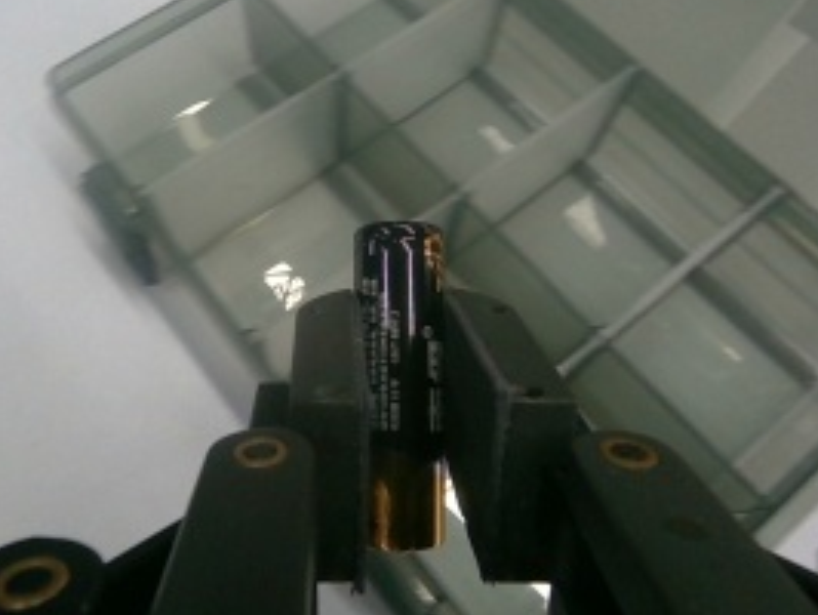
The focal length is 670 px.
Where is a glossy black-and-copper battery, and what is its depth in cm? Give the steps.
Position in the image: (398, 247)
Opposite edges: (396, 222), (409, 547)
Apparent size = √((409 − 396)² + (547 − 222)²) = 325 px
Actual size ≈ 4.4 cm
Depth = focal length × actual size / apparent size = 670 × 4.4 / 325 = 9.1 cm
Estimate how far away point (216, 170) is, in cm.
17.6
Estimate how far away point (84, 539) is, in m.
0.176
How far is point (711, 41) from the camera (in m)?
0.233
